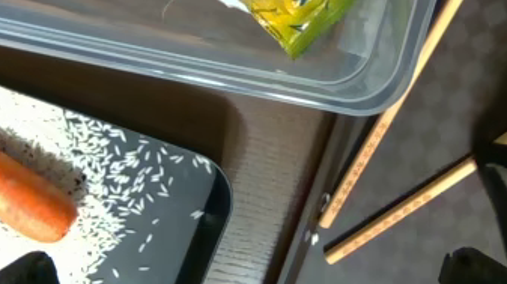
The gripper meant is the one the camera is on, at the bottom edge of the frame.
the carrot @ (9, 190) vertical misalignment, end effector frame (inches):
3.3 down
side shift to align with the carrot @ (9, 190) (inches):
5.0 left
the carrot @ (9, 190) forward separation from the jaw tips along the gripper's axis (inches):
5.5
